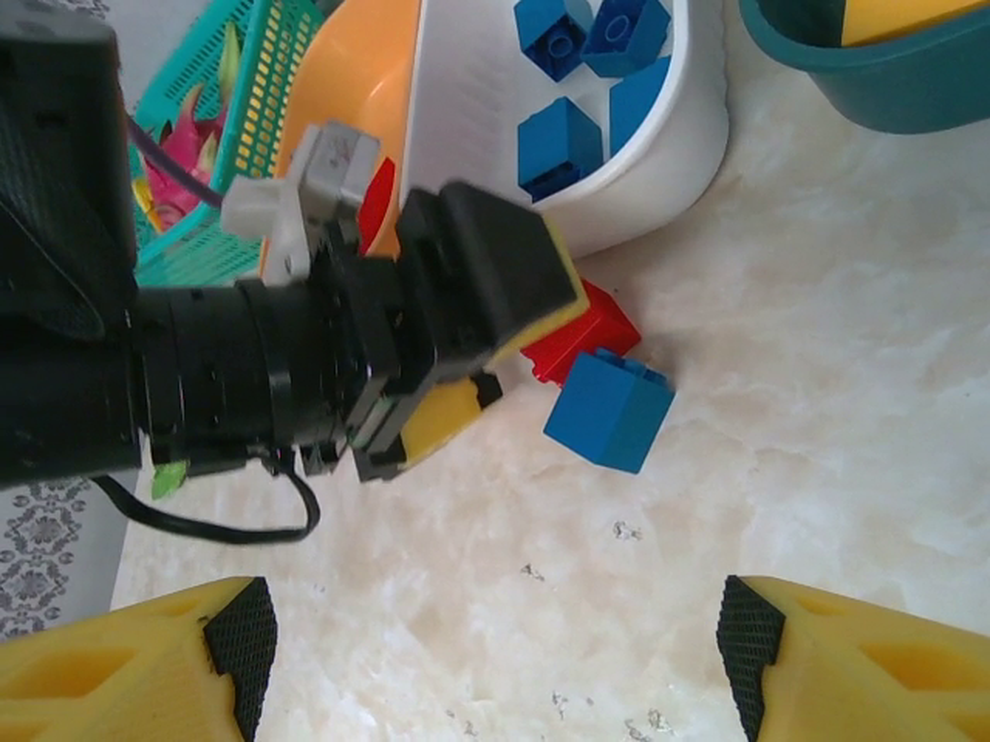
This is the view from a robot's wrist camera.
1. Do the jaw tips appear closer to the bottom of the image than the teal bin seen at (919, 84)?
yes
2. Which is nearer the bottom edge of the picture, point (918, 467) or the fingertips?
the fingertips
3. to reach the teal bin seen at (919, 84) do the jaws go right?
yes
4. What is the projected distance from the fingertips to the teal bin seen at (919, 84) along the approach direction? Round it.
about 13 cm
